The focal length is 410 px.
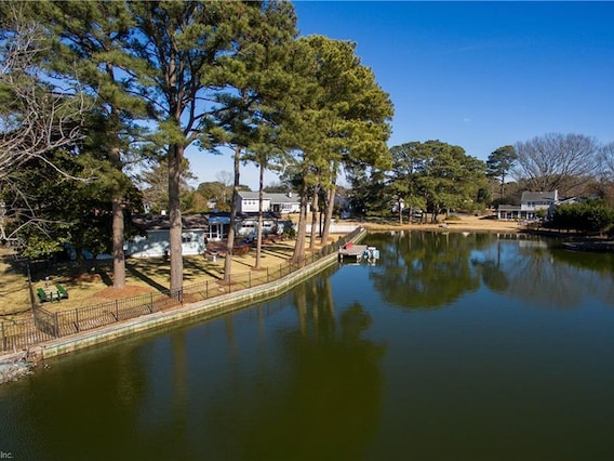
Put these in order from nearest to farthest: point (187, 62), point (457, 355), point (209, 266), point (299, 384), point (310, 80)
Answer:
point (299, 384)
point (457, 355)
point (187, 62)
point (310, 80)
point (209, 266)

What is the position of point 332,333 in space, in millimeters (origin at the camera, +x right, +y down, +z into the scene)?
(955, 3851, 15210)

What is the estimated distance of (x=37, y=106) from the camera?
9437mm

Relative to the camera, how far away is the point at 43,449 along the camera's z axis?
828 cm

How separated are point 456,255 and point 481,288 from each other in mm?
13409

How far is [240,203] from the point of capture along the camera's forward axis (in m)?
72.8

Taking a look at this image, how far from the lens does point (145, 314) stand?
1529 cm

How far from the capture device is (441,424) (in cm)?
897

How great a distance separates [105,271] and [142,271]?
5.91ft

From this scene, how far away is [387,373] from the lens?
38.2 ft

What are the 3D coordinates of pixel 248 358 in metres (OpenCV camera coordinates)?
(-1.82, 3.97, 12.72)

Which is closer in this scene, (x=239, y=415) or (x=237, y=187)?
(x=239, y=415)

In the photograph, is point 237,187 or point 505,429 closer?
point 505,429

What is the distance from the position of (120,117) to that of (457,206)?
2226 inches

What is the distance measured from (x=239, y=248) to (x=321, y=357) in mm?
18624

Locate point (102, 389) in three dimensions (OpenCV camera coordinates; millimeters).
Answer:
(-5266, 4078, 10706)

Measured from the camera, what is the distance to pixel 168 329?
49.6 feet

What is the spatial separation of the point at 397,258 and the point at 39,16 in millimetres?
28238

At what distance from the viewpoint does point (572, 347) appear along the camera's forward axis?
44.5 feet

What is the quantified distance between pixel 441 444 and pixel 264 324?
9.07 meters

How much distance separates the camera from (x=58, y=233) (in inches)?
709

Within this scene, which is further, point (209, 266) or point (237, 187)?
point (209, 266)

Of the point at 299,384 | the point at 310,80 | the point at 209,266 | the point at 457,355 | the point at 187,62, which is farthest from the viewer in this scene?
the point at 209,266
